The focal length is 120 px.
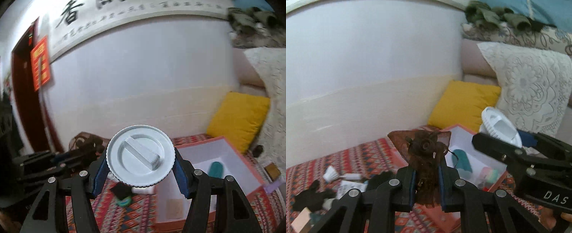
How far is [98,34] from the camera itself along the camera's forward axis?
25.18 inches

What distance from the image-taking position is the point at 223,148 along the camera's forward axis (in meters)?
0.435

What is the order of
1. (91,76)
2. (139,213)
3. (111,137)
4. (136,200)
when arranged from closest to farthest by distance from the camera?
1. (139,213)
2. (136,200)
3. (91,76)
4. (111,137)

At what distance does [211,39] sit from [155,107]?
0.651 m

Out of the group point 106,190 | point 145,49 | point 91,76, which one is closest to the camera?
point 106,190

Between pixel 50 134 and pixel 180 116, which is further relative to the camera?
pixel 50 134

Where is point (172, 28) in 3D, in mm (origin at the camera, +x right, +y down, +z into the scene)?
(196, -584, 585)

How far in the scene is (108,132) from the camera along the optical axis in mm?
866

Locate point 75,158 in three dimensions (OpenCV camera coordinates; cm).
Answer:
(-9.1, 5.6, 13.1)

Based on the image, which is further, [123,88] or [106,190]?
[123,88]

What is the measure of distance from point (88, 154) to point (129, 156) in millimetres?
78

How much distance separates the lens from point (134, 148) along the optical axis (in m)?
0.098

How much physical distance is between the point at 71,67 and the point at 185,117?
0.948m

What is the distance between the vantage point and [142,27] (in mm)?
606

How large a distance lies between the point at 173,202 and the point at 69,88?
1.011m

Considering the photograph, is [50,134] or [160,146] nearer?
[160,146]

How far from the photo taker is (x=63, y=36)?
64.4 centimetres

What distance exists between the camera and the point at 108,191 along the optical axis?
42.6 cm

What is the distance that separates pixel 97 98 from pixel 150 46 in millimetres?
517

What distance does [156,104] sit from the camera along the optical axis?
759 millimetres

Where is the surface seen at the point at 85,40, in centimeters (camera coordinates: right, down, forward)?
(-43.1, -57.9, 66.0)

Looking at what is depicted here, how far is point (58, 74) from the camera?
763 mm

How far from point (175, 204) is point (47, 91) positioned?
1.294 meters
